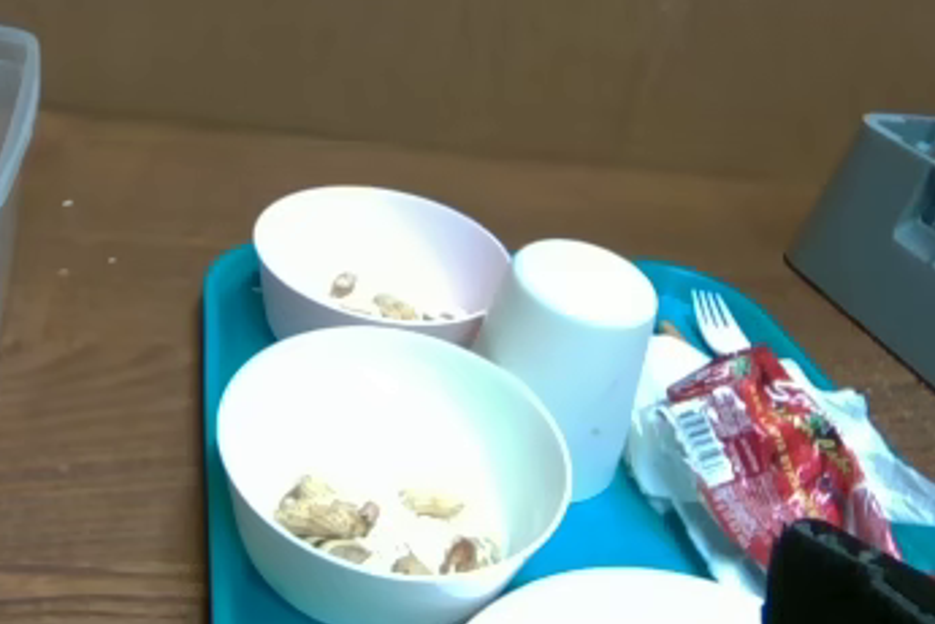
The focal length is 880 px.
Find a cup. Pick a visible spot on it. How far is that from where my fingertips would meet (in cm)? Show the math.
Where the fingertips would meet: at (344, 553), depth ≈ 9.5 cm
Cup: at (570, 321), depth ≈ 31.5 cm
Ahead = object depth - fingertip depth = 31.5 - 9.5 = 22.0 cm
Right of the fingertips ≈ 7.8 cm
Down from the fingertips ≈ -0.5 cm
Distance = √(ahead² + right² + down²) = √(22.0² + 7.8² + (-0.5)²) = 23.3 cm
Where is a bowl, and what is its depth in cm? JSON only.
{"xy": [364, 405], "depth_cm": 32.9}
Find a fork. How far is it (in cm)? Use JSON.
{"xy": [719, 332], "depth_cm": 46.3}
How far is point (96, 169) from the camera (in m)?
0.528
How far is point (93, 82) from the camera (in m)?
0.581
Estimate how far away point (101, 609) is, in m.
0.275
